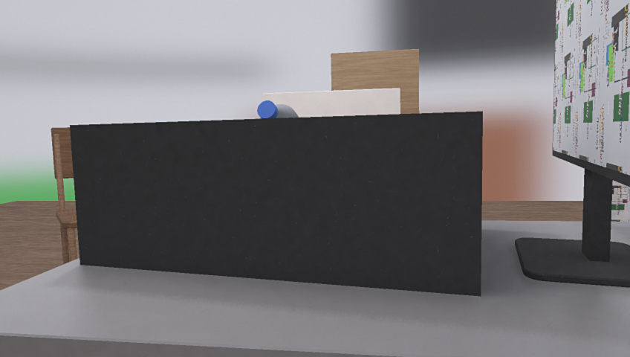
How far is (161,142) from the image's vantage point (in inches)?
27.07

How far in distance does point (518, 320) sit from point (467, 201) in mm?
142

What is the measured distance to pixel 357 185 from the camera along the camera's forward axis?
0.605 m

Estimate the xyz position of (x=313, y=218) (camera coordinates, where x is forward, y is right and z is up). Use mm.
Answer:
(628, -2, -52)

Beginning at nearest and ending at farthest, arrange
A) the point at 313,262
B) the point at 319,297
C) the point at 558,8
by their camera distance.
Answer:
the point at 319,297
the point at 313,262
the point at 558,8

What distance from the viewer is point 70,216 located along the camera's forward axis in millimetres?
2073

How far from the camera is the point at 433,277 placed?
588mm

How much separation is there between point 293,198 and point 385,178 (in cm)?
12.5

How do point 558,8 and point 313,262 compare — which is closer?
point 313,262

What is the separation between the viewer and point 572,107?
75.8 cm

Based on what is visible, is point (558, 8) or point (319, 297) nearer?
point (319, 297)

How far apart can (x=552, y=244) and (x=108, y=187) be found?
2.313 feet

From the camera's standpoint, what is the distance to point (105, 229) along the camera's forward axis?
0.734 metres

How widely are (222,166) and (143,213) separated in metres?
0.151

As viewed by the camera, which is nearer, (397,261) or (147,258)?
(397,261)

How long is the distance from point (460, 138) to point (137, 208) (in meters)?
0.469

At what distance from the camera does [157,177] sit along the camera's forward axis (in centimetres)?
69.6

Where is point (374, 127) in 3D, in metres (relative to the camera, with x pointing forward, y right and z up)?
(0.591, 0.074, 0.063)

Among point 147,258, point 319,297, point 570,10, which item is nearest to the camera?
point 319,297

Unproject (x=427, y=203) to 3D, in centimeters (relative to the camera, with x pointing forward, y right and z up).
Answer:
(58.1, 13.7, -3.0)

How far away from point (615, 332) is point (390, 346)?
224mm

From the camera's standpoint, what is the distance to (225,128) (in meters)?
0.654

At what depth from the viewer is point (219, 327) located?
0.500 metres
